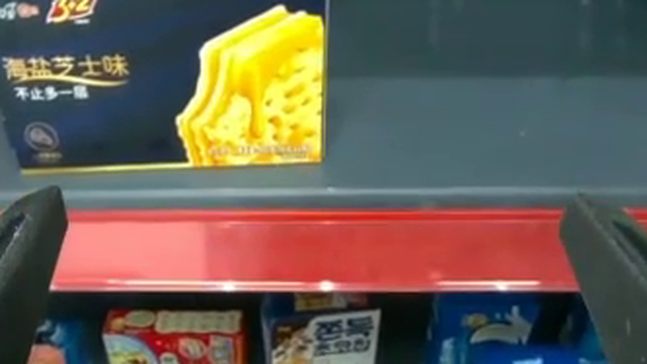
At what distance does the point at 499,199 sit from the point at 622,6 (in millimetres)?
278

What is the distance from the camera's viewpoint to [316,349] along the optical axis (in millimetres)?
596

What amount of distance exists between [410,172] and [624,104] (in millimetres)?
151

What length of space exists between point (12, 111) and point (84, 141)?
0.120ft

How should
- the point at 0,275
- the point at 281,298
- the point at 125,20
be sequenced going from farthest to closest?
the point at 281,298 → the point at 125,20 → the point at 0,275

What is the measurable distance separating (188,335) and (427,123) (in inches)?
14.96

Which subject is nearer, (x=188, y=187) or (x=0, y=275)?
(x=0, y=275)

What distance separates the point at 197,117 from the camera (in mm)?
314

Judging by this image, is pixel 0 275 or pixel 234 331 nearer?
pixel 0 275

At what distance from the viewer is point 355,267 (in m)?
0.314

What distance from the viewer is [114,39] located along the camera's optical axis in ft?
0.942

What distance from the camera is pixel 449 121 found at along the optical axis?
376 mm

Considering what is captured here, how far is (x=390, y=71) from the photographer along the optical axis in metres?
0.425

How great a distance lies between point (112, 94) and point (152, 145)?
1.31 inches

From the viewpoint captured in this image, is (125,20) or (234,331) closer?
(125,20)

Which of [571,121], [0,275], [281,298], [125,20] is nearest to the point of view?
[0,275]

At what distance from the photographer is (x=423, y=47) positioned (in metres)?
0.455

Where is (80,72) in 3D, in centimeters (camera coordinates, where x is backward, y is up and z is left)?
(-29.5, 5.1, 11.4)

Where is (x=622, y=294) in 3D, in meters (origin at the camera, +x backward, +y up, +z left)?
(-0.107, -0.019, -0.048)

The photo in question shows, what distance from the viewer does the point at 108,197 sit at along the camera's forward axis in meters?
0.311

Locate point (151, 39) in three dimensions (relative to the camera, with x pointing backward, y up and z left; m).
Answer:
(-0.289, 0.063, 0.078)

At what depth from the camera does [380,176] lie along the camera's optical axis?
0.329 metres

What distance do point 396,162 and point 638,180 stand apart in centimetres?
11.9
